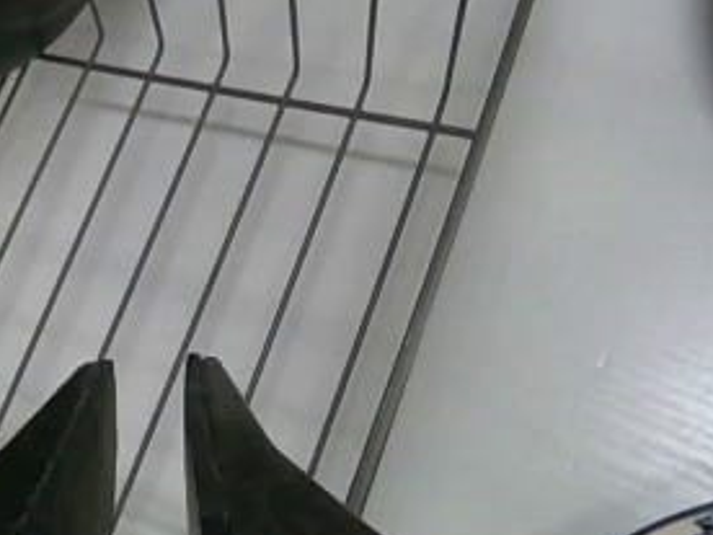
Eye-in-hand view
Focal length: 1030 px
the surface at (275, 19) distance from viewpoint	43 cm
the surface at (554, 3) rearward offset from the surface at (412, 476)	6 cm
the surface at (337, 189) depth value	40 cm
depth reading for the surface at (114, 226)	41 cm
